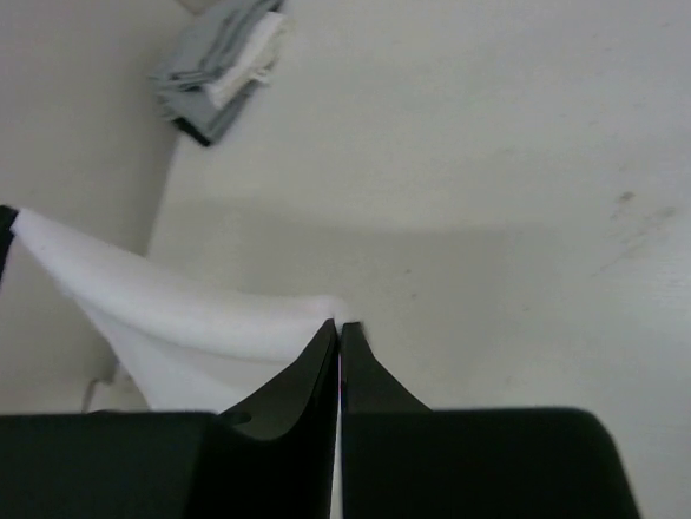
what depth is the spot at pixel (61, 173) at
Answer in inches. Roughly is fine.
Around 30 in.
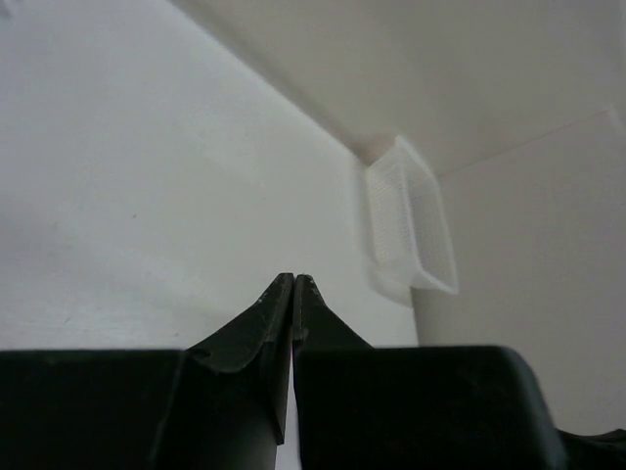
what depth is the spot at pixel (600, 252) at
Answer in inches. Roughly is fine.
Around 30 in.
